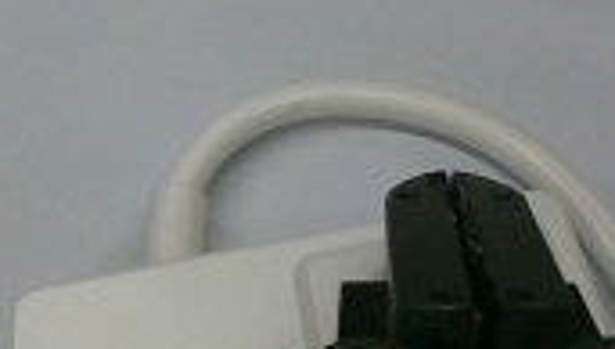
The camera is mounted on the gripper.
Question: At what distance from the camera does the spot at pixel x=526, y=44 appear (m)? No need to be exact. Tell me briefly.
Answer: The spot at pixel x=526, y=44 appears at a camera distance of 0.17 metres.

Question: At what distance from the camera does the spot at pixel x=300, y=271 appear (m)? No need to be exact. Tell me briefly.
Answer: The spot at pixel x=300, y=271 appears at a camera distance of 0.12 metres.

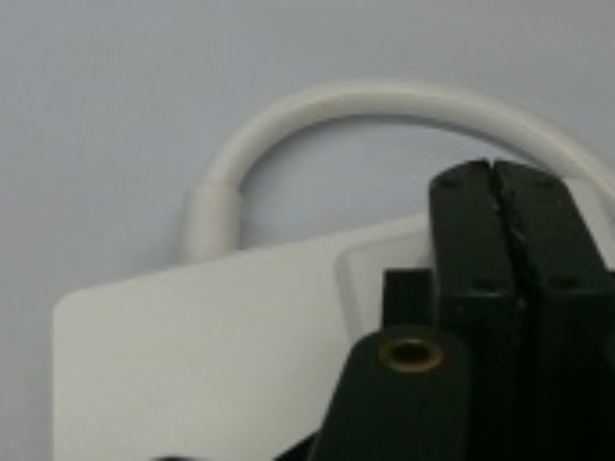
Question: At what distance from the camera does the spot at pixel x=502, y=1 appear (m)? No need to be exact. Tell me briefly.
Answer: The spot at pixel x=502, y=1 appears at a camera distance of 0.17 metres.

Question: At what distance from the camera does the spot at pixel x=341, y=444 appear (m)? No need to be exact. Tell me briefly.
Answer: The spot at pixel x=341, y=444 appears at a camera distance of 0.06 metres.

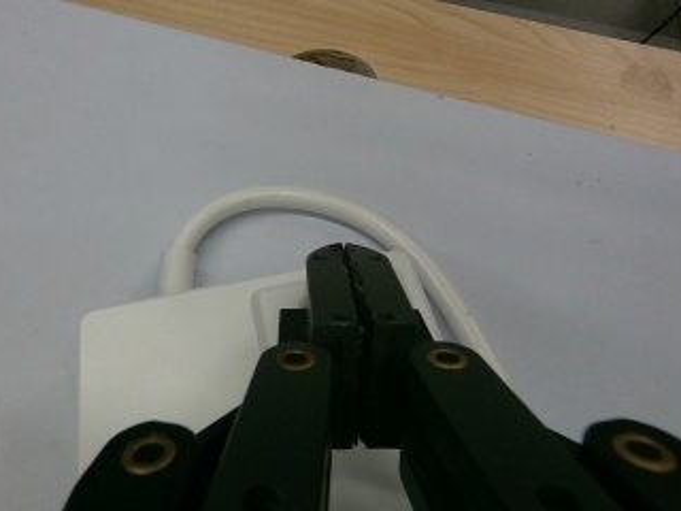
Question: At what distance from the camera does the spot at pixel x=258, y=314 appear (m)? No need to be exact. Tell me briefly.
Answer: The spot at pixel x=258, y=314 appears at a camera distance of 0.11 metres.

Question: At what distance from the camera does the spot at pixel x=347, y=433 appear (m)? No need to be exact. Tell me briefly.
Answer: The spot at pixel x=347, y=433 appears at a camera distance of 0.08 metres.

